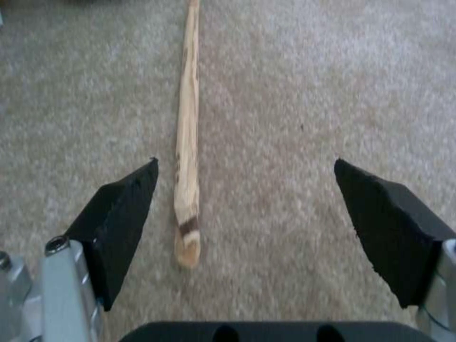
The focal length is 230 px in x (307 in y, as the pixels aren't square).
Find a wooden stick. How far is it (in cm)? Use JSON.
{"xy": [187, 248], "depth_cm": 13.3}
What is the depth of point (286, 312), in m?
0.125
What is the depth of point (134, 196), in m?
0.101
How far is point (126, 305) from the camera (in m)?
0.119
